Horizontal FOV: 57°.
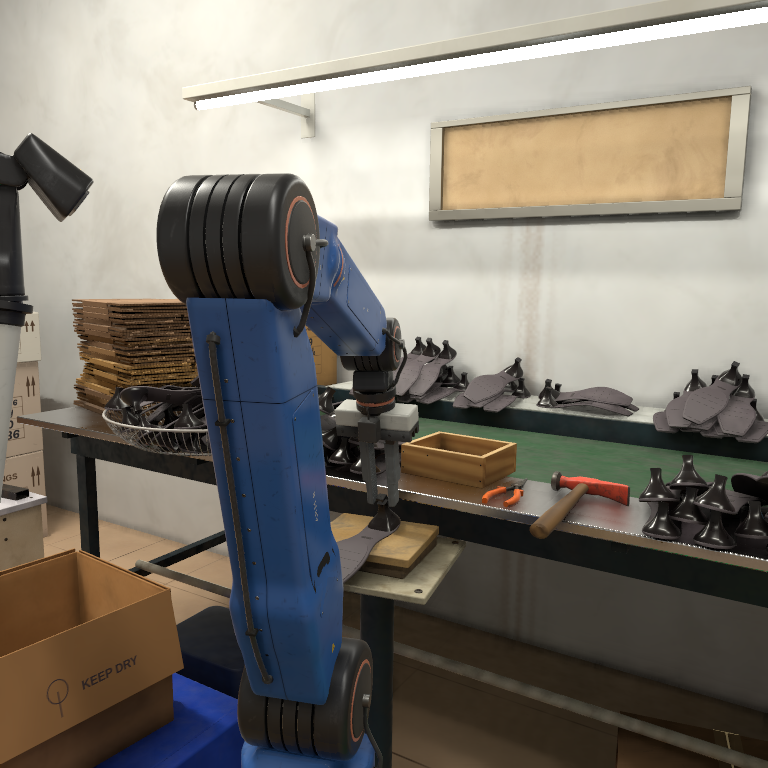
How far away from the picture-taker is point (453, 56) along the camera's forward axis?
66.57 inches

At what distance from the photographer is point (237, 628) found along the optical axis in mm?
767

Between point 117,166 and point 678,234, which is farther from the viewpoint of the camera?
point 117,166

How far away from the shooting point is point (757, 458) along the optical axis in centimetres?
159.8

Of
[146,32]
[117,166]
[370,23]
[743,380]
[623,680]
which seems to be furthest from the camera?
[117,166]

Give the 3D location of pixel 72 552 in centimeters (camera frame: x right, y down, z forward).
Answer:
(-75.3, 40.8, 171.3)

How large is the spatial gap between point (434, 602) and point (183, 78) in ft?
6.92

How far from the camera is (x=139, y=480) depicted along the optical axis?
3073 millimetres

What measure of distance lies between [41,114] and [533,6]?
7.404 feet

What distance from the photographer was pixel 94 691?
1.34 meters

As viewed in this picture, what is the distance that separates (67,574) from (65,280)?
186.3 cm

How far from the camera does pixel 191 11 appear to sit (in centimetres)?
259.9

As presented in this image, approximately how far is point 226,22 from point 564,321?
162.4 cm

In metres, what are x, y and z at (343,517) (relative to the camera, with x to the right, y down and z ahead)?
(-0.073, 0.241, 1.281)

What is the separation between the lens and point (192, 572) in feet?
8.82

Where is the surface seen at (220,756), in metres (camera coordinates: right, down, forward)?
(-0.349, 0.795, 1.511)

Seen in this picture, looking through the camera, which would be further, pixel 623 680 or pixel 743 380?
pixel 623 680

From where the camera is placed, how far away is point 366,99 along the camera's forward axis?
226.0 centimetres

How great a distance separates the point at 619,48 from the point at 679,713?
1.74 meters

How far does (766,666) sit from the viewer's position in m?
1.84

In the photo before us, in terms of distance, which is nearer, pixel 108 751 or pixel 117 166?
pixel 108 751

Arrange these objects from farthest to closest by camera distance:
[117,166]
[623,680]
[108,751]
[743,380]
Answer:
[117,166] → [623,680] → [743,380] → [108,751]

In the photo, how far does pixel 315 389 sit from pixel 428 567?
531 millimetres
